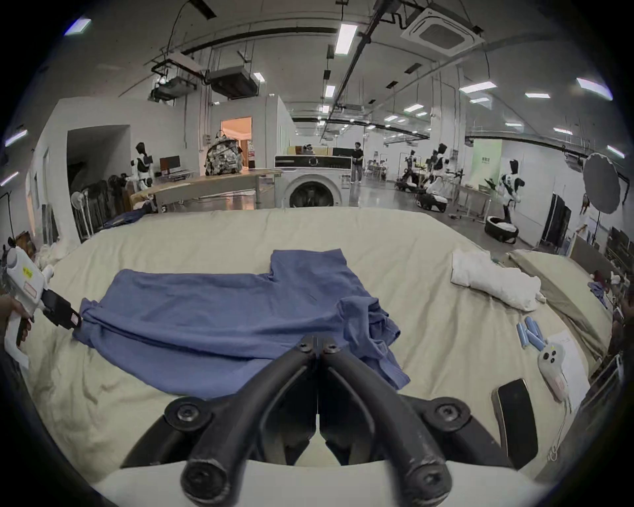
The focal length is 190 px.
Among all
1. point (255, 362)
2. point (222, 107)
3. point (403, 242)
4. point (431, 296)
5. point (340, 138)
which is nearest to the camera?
point (255, 362)

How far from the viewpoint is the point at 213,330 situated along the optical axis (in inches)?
10.35

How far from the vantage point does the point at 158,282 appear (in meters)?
0.34

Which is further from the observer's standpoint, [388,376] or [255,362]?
[255,362]

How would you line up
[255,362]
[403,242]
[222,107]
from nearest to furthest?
[255,362] < [403,242] < [222,107]

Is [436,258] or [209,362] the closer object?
[209,362]

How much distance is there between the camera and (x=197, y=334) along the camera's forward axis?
249mm

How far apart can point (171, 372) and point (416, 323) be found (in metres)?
0.41

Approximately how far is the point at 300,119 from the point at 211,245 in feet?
27.24

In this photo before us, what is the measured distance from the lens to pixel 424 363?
8.62 inches

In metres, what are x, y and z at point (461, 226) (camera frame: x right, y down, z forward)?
(2.768, -0.509, 2.887)

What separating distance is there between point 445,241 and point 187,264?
2.816 ft

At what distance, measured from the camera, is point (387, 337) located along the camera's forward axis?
24.2 centimetres

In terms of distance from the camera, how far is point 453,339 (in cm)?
24.6

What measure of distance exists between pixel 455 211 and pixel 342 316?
5120 mm

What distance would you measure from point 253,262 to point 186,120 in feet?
22.33

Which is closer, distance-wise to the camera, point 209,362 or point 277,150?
point 209,362

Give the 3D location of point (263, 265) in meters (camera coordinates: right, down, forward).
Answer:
(-0.128, 0.030, 0.440)

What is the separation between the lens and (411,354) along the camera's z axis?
9.28 inches

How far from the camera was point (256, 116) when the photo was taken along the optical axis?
4863mm

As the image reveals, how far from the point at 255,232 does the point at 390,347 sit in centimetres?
53.4

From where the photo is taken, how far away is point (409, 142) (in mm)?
6067

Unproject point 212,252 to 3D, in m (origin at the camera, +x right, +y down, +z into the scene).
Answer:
(-0.303, -0.004, 0.490)
